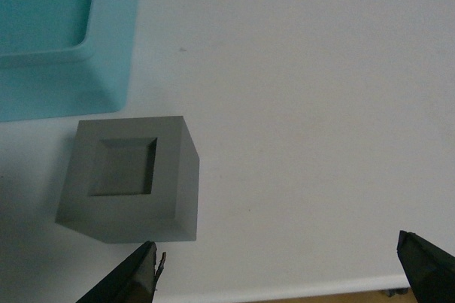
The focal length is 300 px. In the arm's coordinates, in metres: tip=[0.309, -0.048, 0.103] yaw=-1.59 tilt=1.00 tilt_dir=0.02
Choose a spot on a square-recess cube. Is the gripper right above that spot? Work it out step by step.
Square-recess cube: at (131, 180)
Going straight down, the gripper lands at: (259, 298)
Error right in the picture ≈ -0.103 m
Error up in the picture ≈ 0.082 m
Picture right, in the arm's axes = (cos(yaw), sin(yaw)) = (cos(-1.59), sin(-1.59)) = (-0.019, -1.000)
Picture up, in the arm's axes = (-sin(yaw), cos(yaw)) = (1.000, -0.019)
Move = error right · picture right + error up · picture up = -0.103 · (-0.019, -1.000) + 0.082 · (1.000, -0.019) = (0.084, 0.101) m
New position = tip + move = (0.309, -0.048) + (0.084, 0.101) = (0.393, 0.053) m
Distance to move = √(0.084² + 0.101²) = 0.131 m
Lined up (within 0.02 m)? 0.131 ≥ 0.02, so no
